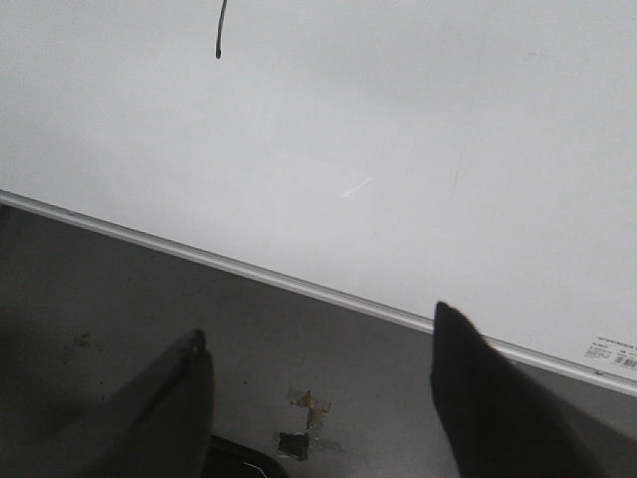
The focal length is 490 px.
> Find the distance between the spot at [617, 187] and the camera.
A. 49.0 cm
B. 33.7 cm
B. 33.7 cm
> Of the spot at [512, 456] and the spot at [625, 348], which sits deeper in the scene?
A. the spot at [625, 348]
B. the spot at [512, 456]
A. the spot at [625, 348]
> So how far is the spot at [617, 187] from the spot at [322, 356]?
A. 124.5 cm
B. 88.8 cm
B. 88.8 cm
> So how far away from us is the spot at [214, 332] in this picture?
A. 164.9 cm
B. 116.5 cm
B. 116.5 cm
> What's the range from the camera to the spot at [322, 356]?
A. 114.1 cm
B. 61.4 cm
A. 114.1 cm
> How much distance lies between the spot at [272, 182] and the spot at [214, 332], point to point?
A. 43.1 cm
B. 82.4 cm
B. 82.4 cm
